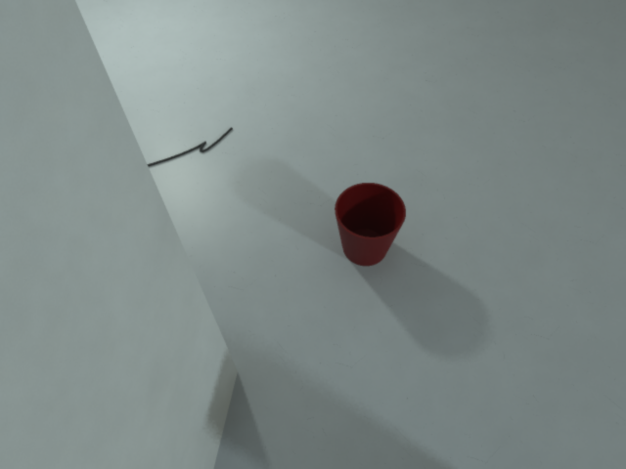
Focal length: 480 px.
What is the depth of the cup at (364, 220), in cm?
65.0
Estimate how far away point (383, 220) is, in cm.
67.2
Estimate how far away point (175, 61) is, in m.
0.94
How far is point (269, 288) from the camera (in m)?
0.65
